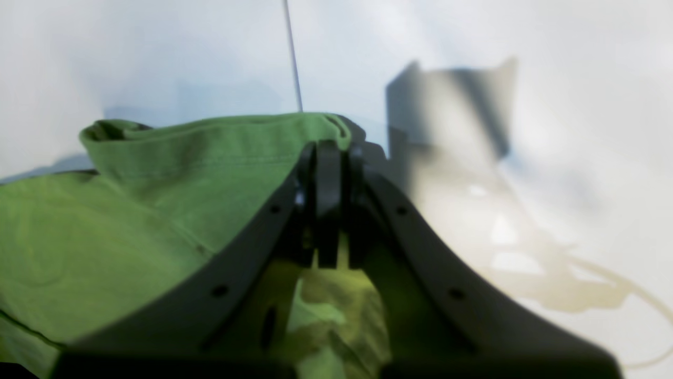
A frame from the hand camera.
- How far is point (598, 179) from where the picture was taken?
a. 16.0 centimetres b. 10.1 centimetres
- b
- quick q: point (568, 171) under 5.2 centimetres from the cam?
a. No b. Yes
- a
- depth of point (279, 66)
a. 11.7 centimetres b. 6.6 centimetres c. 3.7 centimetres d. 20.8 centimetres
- a
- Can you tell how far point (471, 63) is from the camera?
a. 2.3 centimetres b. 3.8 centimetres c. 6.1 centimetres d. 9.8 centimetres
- d
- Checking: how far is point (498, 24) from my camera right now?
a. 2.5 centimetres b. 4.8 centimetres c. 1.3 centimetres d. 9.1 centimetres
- d
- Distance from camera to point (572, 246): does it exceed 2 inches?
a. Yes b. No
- a
